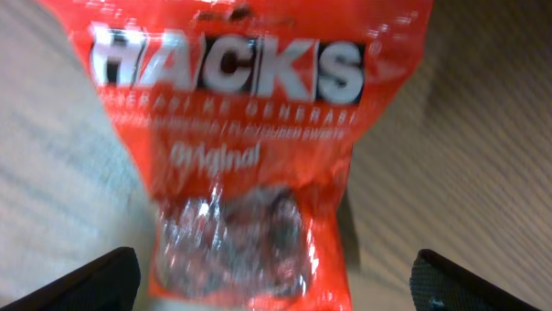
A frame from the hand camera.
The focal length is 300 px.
Query: Is the spot at pixel <483, 192> located more distant from the camera compared to the spot at pixel <246, 19>? Reply YES or NO.
Result: YES
Query: Which sits closer to the camera, the spot at pixel <104, 239> or the spot at pixel <401, 31>, in this frame?
Result: the spot at pixel <401, 31>
Query: So how much further back is the spot at pixel <503, 109> than the spot at pixel <237, 87>, then?
Result: approx. 40 millimetres
Query: Range to the spot at pixel <225, 91>?
Result: approx. 90 millimetres
Query: What's the 3D distance the spot at pixel <246, 19> to the spot at pixel <225, 91>?
Result: approx. 21 millimetres
Query: How far does the spot at pixel <237, 87> sit from the spot at pixel <483, 192>?
Result: approx. 136 millimetres
Query: Measure how far the spot at pixel <503, 109> and the spot at pixel <401, 31> are from each other.
Result: approx. 75 millimetres
